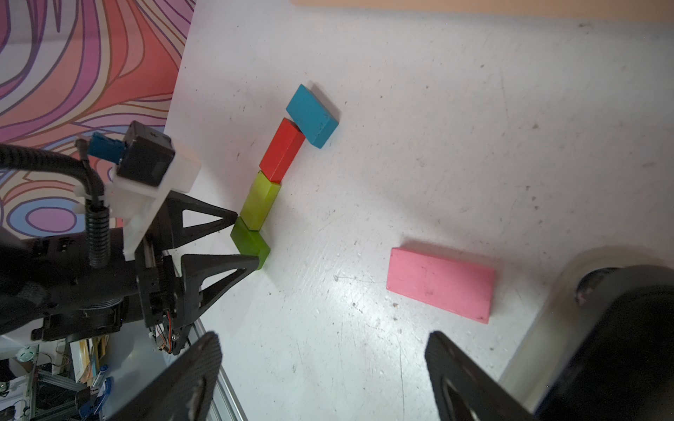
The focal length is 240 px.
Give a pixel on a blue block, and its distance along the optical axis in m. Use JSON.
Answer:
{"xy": [311, 116], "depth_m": 0.230}

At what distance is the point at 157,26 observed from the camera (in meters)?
0.463

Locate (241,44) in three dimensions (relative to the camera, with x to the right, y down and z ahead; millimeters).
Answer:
(-128, -232, 353)

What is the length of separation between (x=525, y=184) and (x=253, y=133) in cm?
28.8

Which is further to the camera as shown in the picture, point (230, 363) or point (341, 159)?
point (230, 363)

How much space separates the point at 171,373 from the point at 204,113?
1.394ft

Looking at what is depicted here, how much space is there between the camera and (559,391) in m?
0.084

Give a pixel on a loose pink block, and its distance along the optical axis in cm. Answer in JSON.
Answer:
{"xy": [441, 284], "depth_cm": 14.8}

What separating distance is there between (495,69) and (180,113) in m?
0.530

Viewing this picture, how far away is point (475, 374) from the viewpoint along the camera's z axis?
2.69 inches

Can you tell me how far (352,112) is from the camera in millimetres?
217

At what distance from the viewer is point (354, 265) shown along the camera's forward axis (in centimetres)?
20.3

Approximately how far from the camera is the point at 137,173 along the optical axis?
6.43 inches

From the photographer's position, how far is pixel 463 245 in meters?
0.155

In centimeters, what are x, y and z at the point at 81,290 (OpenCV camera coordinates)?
(-18.8, 5.7, 18.0)

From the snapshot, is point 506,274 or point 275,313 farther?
point 275,313

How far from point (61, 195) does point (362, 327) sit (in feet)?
2.140

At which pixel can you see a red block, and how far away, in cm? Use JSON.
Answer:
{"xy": [283, 151], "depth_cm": 25.2}

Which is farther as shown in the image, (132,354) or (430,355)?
(132,354)

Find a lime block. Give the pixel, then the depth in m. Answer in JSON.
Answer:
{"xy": [260, 199], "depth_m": 0.270}

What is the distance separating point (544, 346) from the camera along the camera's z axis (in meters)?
0.120
